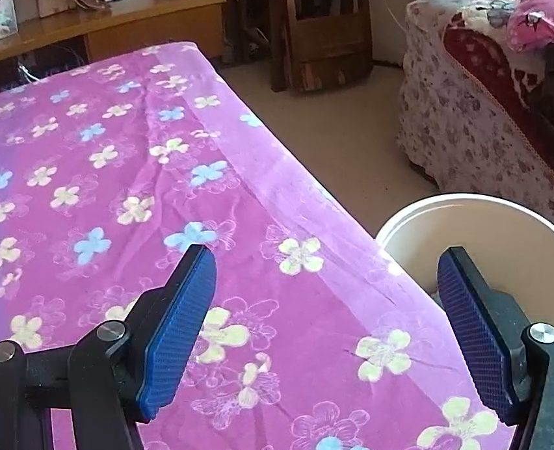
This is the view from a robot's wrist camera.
<question>I want the one farther from the camera, the point at (443, 214) or the point at (316, 288).</question>
<answer>the point at (443, 214)</answer>
<question>What depth does the camera see the point at (342, 415) at? (in cm) Roughly is fine.</question>
<answer>about 22 cm</answer>
<question>Depth estimate for the point at (209, 69), please. (in cm) Roughly is fine.</question>
<answer>about 62 cm</answer>
<question>How far does the camera sit from the point at (248, 306)? (in cm) Roughly is fine.</question>
<answer>about 29 cm</answer>
<question>How far is the point at (443, 214) to the point at (248, 306)? (in cm) Roughly is fine.</question>
<answer>about 32 cm</answer>
<question>Determine whether the point at (300, 144) is positioned farther from the camera than the point at (197, 188). Write 1 for yes and 0 for no.</question>
<answer>1</answer>
<question>Kindly provide the distance between the point at (316, 288) and the point at (300, 144). (in cm) Roughly is fine.</question>
<answer>about 101 cm</answer>
